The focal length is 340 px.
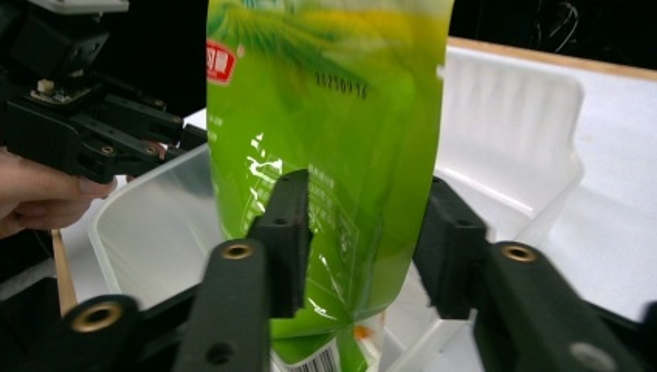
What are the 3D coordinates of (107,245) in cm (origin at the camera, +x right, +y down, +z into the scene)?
(-10.1, 2.8, 15.3)

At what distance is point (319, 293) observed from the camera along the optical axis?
0.102 meters

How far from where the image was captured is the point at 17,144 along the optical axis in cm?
16.7

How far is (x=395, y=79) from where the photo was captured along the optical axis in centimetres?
7.4

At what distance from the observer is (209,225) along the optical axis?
205mm

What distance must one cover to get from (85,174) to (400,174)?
16.9 centimetres

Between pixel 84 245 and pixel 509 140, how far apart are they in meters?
0.341

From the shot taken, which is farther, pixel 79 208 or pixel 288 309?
pixel 79 208

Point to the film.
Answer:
(333,140)

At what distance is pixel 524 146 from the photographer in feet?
0.693

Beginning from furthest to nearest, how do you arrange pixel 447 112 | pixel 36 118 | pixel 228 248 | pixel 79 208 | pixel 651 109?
pixel 651 109 > pixel 447 112 > pixel 79 208 > pixel 36 118 > pixel 228 248

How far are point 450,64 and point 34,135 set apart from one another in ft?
0.802

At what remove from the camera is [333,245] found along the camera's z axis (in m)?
0.096

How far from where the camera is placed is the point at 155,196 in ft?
0.577

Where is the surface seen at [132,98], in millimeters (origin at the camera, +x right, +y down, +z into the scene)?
(-133, -59, 227)

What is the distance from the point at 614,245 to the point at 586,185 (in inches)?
2.12

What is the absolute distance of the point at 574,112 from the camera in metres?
0.180

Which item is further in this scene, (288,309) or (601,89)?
(601,89)
